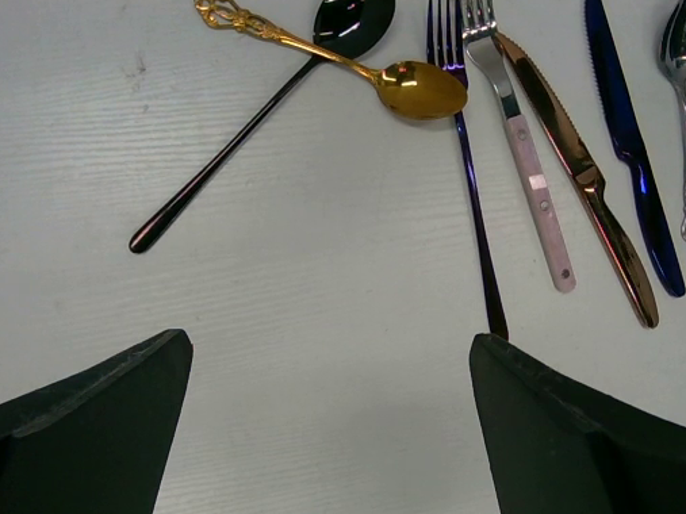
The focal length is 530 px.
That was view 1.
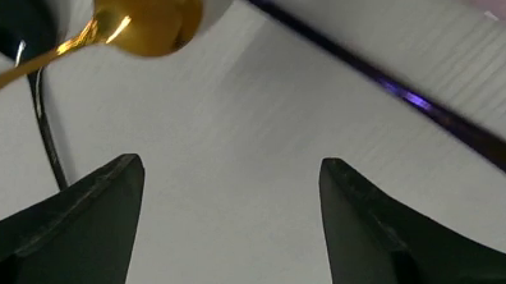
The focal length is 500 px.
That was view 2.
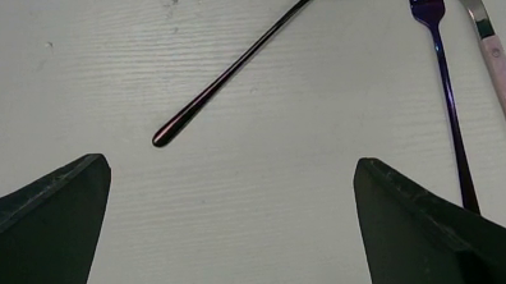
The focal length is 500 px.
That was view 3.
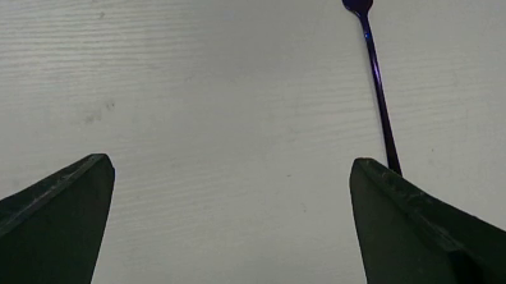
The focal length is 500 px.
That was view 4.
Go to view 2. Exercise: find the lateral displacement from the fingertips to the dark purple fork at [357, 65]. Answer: I'd say 43 mm to the right.
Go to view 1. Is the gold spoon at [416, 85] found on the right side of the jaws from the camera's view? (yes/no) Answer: Yes.
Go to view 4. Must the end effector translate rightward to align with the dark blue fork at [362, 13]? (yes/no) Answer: Yes.
